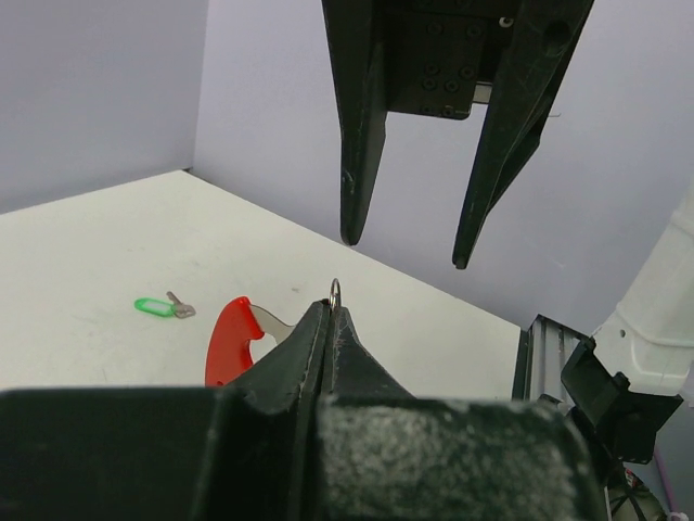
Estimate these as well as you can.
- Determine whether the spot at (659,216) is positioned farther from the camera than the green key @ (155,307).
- Yes.
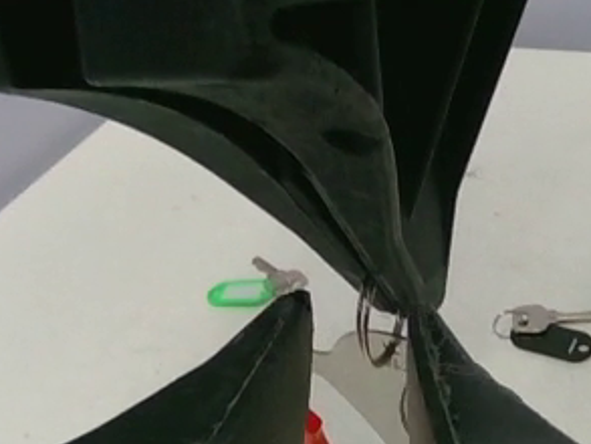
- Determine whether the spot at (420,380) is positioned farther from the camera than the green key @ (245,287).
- No.
